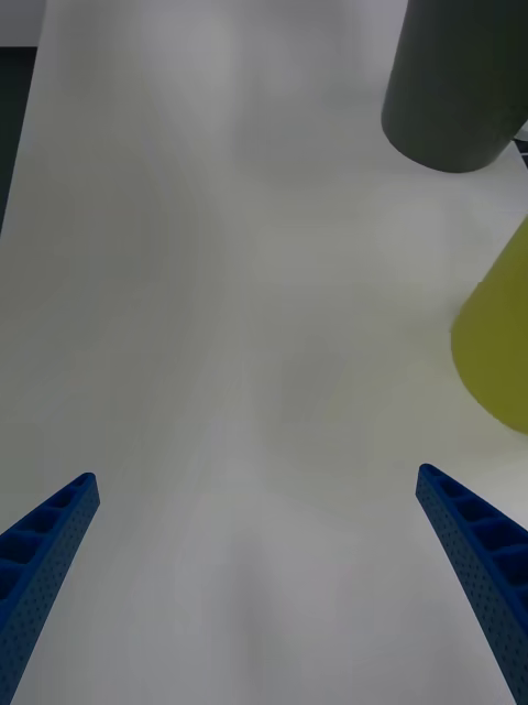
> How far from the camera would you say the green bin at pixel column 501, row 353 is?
Around 34 centimeters.
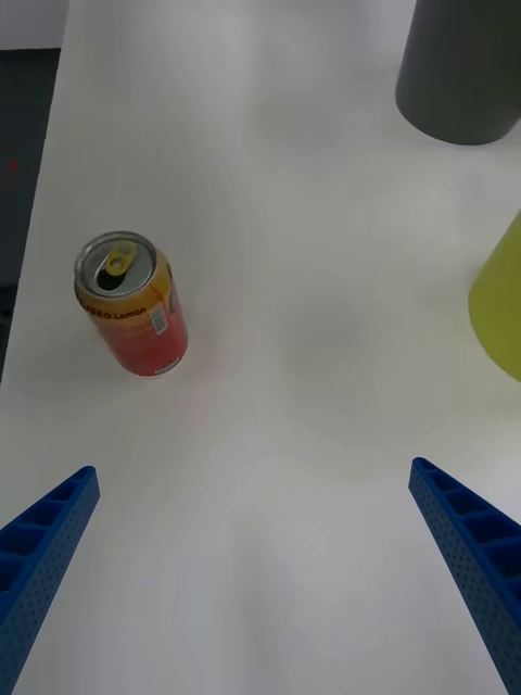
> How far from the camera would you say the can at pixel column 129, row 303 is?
Around 27 centimeters.
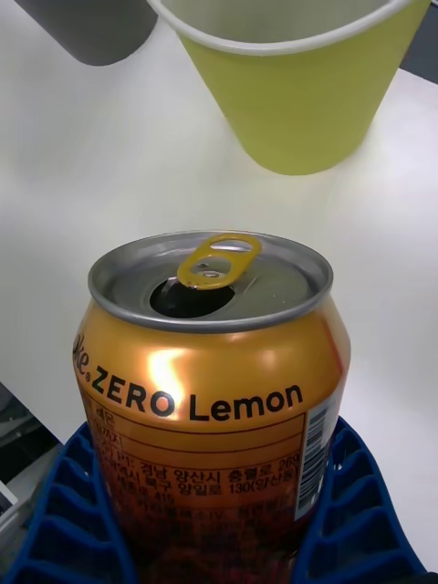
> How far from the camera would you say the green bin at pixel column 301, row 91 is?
Around 23 centimeters.
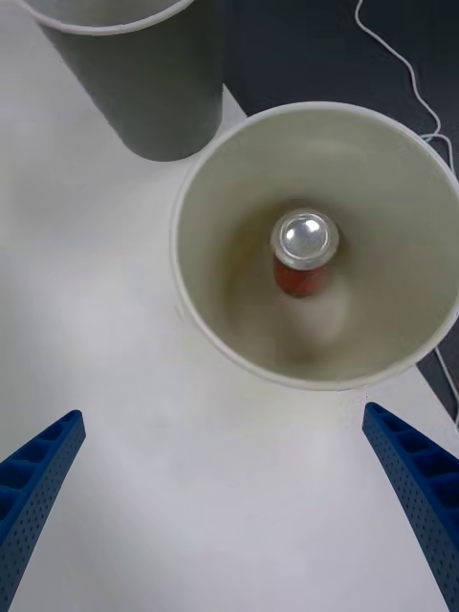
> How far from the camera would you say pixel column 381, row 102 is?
Around 122 centimeters.
